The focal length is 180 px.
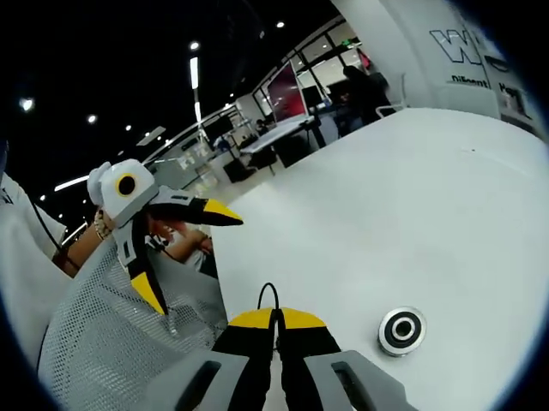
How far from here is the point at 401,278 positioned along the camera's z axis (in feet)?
0.470

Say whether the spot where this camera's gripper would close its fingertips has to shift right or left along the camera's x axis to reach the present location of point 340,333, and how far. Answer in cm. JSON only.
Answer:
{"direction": "right", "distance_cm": 5.4}

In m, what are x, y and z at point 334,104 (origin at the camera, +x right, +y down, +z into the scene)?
(0.664, -1.298, 1.699)

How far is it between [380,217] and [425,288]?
12.3 centimetres

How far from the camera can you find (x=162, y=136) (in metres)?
3.928

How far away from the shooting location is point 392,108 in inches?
48.09

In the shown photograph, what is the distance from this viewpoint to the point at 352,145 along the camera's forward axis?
49.2 centimetres

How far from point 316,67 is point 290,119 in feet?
10.730

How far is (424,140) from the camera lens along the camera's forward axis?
32.7 cm

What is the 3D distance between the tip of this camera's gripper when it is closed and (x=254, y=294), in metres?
0.105

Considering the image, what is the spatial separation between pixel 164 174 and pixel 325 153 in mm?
5117

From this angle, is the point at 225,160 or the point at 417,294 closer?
the point at 417,294

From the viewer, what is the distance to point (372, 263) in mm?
176

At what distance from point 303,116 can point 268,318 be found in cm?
64.0

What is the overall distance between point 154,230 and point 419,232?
361 mm

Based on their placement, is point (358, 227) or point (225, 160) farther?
point (225, 160)

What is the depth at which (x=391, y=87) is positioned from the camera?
134.3 cm

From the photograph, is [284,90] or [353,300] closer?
[353,300]

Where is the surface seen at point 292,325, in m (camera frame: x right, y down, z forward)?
(0.008, 0.054, 0.080)

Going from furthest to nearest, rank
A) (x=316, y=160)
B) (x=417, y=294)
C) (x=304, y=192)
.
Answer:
(x=316, y=160), (x=304, y=192), (x=417, y=294)

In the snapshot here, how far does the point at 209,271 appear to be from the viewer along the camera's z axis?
663 mm

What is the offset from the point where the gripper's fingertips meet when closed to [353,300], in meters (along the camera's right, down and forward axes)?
(0.072, 0.019, 0.029)

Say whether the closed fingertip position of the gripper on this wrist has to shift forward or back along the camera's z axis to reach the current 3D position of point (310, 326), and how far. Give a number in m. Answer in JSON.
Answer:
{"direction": "back", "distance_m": 0.048}

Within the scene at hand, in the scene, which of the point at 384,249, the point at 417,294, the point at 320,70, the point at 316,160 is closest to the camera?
the point at 417,294

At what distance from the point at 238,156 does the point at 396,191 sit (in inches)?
140.60

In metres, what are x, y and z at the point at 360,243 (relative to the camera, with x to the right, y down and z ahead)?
(0.104, 0.031, 0.207)

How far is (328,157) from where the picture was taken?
487 millimetres
